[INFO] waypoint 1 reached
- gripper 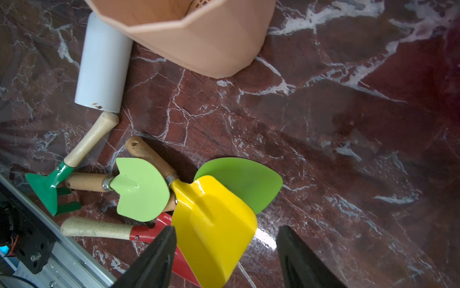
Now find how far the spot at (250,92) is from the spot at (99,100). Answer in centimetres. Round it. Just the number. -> 18
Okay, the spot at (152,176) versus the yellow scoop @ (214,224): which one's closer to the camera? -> yellow scoop @ (214,224)
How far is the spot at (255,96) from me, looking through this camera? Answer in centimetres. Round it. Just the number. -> 19
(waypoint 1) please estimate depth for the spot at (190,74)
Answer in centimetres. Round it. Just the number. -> 21
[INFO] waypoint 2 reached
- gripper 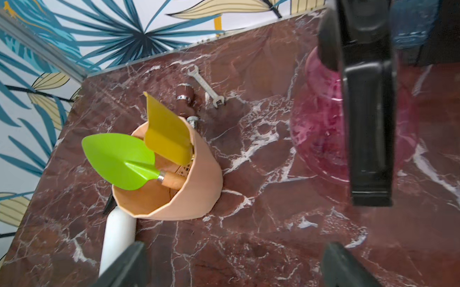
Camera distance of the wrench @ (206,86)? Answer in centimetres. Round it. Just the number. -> 51
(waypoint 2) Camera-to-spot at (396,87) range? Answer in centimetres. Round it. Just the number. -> 13
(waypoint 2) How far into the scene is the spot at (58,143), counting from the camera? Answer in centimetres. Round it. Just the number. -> 66
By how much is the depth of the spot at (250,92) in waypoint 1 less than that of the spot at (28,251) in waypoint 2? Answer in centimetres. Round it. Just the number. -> 34
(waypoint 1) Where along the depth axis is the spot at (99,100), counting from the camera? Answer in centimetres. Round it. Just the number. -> 20
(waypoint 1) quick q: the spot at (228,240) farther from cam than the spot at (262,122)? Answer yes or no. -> No.
